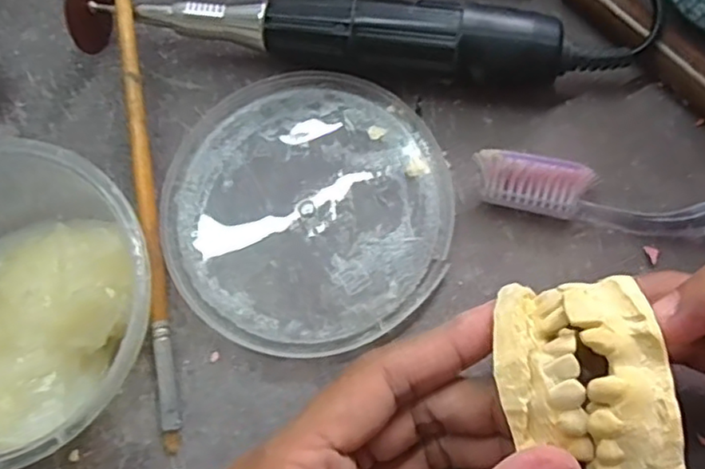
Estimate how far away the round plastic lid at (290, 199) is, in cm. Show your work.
Opposite edges: (160, 216), (454, 216)
Actual size ≈ 10.9 cm
Size in pixels = 454 - 160 = 294 px
Focal length ≈ 640 px
Depth = focal length × actual size / size in pixels = 640 × 10.9 / 294 = 23.7 cm
